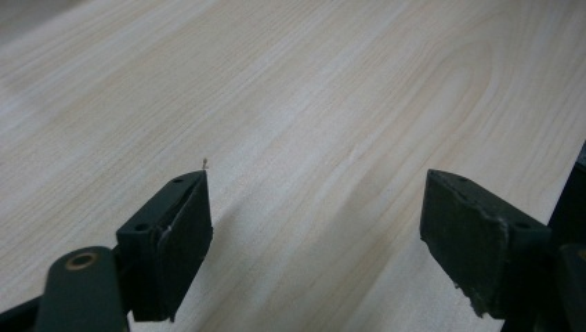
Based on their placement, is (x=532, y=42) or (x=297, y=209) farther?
(x=532, y=42)

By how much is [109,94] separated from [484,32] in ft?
0.648

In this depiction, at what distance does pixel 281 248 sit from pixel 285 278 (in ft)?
0.036

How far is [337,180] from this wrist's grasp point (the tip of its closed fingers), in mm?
15

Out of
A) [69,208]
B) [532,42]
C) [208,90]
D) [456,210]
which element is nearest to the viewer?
[456,210]

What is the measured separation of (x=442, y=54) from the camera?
15.8 centimetres

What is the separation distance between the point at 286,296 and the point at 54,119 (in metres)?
0.124

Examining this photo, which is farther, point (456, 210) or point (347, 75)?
point (347, 75)

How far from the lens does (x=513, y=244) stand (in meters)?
0.060

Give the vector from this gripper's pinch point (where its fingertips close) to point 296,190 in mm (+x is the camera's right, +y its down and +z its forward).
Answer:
(-8, 2, 10)

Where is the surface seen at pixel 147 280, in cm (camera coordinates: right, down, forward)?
(-3.0, 2.4, 6.2)

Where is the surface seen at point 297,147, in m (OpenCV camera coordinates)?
(0.002, -0.008, 0.131)

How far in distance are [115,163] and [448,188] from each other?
0.123m

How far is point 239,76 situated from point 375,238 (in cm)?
9.6

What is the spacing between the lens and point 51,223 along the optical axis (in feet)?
0.368

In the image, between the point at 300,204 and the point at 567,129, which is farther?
the point at 567,129

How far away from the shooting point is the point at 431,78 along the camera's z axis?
0.495ft

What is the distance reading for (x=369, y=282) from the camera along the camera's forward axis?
4.34 inches

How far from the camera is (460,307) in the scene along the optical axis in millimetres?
108

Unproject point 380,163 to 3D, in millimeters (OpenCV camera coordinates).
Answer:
(38, -1, 130)

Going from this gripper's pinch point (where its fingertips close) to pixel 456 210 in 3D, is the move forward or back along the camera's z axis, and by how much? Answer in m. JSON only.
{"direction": "back", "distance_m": 0.039}

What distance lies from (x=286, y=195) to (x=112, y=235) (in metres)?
0.067

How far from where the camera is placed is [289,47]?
153 mm

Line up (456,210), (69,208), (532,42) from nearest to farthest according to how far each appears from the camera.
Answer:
1. (456,210)
2. (69,208)
3. (532,42)

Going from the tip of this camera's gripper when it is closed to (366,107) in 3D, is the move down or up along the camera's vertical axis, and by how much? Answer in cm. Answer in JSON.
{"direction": "up", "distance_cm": 3.5}

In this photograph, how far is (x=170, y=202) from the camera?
2.83 inches

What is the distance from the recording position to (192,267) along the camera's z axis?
0.262ft
